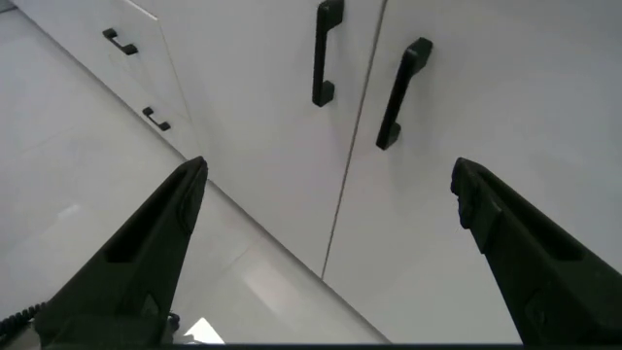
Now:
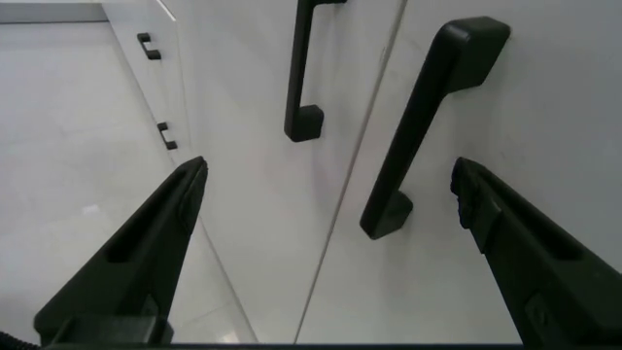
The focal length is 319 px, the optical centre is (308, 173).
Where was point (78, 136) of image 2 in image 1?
[56, 142]
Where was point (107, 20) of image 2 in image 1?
[15, 9]
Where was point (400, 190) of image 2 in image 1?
[396, 121]
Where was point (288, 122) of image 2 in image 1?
[314, 93]
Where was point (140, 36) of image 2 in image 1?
[107, 32]
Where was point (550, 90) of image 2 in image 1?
[450, 67]
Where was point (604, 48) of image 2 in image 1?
[463, 53]
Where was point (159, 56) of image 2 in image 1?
[136, 50]
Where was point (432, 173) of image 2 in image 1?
[408, 107]
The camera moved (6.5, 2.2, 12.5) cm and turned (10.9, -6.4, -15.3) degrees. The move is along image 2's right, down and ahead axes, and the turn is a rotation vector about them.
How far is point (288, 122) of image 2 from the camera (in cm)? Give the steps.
Match in image 1: (314, 93)
Lens distortion: small
Corrected for the turn = (314, 93) rotated by (-10.9, 6.4, 15.3) degrees = (362, 163)
Parallax in x = 362 - 288 = 74 px
Pixels from centre = 362 - 308 = 54 px
Depth = (focal length * move right - pixels from centre * move ahead) / parallax = (319 * 6.5 - 54 * 12.5) / 74 = (2073.5 - 675) / 74 = 1398.5 / 74 = 18.9 cm
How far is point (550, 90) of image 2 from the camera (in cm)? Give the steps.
Match in image 1: (450, 67)
Lens distortion: small
Corrected for the turn = (450, 67) rotated by (-10.9, 6.4, 15.3) degrees = (505, 172)
Parallax in y = 172 - 90 = 82 px
Pixels from centre = 172 - 173 = -1 px
Depth = (focal length * move down - pixels from centre * move ahead) / parallax = (319 * 2.2 - (-1) * 12.5) / 82 = (701.8 - (-12.5)) / 82 = 714.3 / 82 = 8.7 cm
